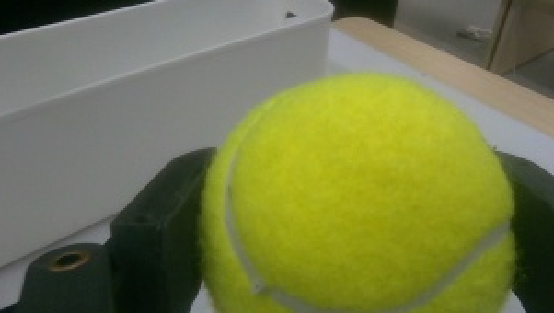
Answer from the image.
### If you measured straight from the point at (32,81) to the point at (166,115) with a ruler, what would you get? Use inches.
4.1 inches

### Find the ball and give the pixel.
(363,221)

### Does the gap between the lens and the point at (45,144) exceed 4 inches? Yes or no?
yes

